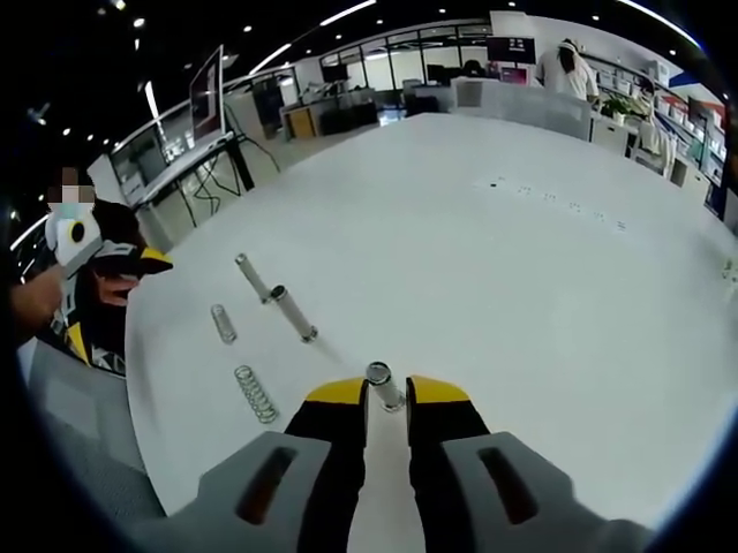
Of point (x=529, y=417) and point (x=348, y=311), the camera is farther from point (x=348, y=311).
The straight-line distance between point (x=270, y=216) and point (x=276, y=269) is 15.7 centimetres.
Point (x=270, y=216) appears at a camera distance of 38.4 centimetres.
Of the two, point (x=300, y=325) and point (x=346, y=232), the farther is point (x=346, y=232).
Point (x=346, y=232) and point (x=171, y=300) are 29.6 centimetres apart.
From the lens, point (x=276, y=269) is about 27.4 centimetres away.
